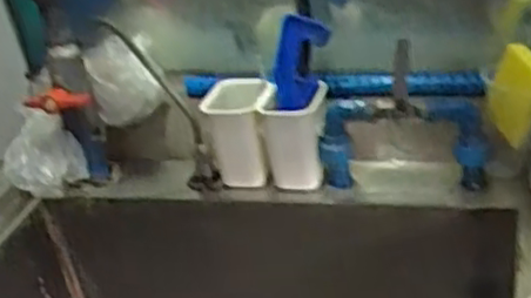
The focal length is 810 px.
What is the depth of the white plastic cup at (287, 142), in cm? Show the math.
Edges: (320, 80), (316, 189)
True size ≈ 13.4 cm
Size in pixels = √((320 − 316)² + (189 − 80)²) = 109 px
Depth = focal length × true size / size in pixels = 810 × 13.4 / 109 = 99.6 cm
